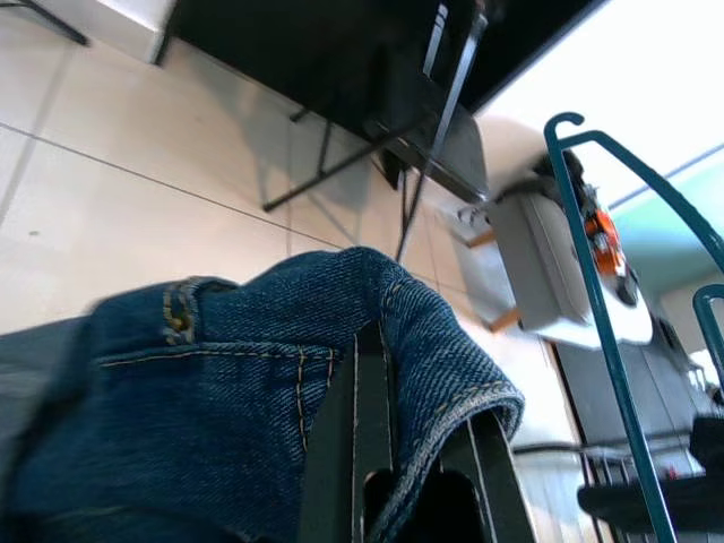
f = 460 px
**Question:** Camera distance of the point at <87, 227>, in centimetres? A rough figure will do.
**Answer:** about 85 cm

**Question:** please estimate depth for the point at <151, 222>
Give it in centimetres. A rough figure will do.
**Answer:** about 91 cm

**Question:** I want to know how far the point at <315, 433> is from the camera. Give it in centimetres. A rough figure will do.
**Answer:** about 8 cm

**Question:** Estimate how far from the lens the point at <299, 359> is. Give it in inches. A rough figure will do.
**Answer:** about 5 in

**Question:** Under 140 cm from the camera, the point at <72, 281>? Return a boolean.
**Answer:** true

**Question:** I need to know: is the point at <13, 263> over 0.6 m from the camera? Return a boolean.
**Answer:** true

